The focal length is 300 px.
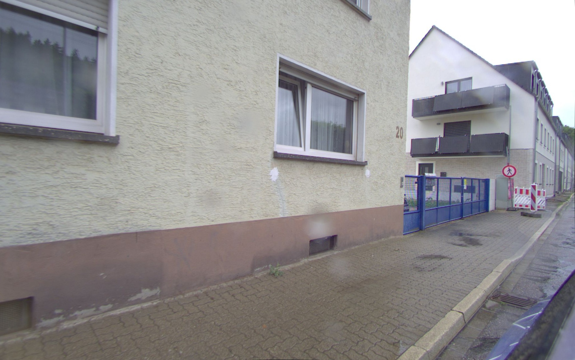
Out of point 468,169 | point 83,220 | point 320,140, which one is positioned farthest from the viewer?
point 468,169

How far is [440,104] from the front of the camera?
20687mm

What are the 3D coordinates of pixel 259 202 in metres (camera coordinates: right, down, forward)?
(-0.33, 0.35, 4.12)

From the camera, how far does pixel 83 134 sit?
266 cm

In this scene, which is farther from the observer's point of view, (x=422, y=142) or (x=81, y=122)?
(x=422, y=142)

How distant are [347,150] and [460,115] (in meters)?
19.0

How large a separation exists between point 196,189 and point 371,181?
13.0ft

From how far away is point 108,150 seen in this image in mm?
2820

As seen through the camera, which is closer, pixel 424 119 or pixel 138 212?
pixel 138 212

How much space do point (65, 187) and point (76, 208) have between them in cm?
20

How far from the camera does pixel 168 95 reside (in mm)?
3211

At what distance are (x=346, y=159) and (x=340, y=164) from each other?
0.37 m

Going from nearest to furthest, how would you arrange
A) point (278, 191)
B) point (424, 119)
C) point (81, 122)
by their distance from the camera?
1. point (81, 122)
2. point (278, 191)
3. point (424, 119)

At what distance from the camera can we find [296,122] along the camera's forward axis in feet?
17.6

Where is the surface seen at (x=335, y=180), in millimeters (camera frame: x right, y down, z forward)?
(938, 67, 5358)

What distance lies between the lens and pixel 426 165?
902 inches

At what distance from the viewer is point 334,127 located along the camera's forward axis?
617 centimetres

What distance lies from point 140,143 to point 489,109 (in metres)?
22.6

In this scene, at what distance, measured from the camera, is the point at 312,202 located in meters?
4.94

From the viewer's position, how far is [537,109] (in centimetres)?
1811

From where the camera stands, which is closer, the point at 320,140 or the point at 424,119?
the point at 320,140

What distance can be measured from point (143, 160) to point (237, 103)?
4.50 ft

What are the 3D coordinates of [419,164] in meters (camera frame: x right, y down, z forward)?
(10.58, -0.90, 23.15)
